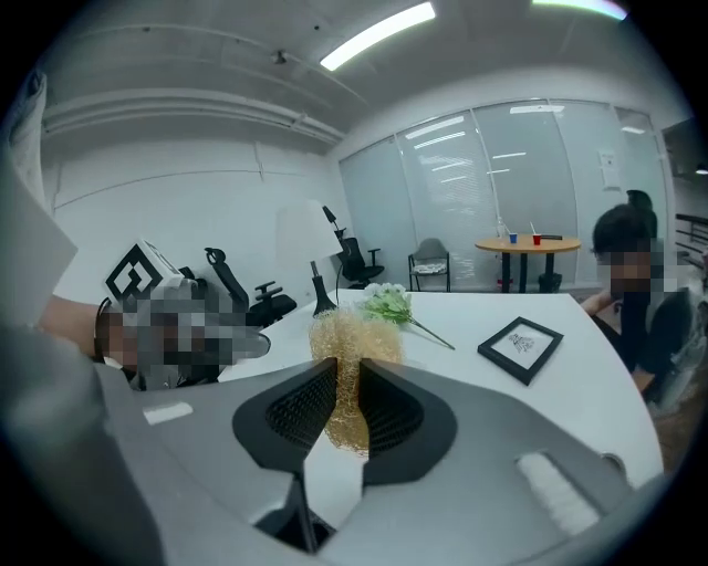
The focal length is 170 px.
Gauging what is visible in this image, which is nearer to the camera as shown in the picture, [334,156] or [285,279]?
[285,279]

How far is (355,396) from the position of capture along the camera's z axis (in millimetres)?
99

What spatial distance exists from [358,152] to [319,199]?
1009 mm

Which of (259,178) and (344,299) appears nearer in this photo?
(344,299)

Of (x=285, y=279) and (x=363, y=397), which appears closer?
(x=363, y=397)

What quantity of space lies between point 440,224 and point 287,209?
2114 mm

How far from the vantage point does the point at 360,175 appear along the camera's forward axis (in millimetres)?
2442

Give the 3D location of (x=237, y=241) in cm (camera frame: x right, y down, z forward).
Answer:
(-129.6, -41.7, 165.0)

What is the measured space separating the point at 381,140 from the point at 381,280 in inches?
86.08

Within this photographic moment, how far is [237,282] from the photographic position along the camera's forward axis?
1.444m

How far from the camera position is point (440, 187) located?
183.4cm

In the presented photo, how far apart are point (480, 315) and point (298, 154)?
3.014m

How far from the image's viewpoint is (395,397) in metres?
0.068

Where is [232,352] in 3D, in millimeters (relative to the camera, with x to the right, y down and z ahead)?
(-126, 78, 147)

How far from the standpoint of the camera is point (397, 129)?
6.025 ft

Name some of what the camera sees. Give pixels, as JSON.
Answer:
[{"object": "golden wire scrubber", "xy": [352, 348]}]

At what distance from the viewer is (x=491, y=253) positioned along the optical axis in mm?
1687

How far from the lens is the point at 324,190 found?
2.625 metres
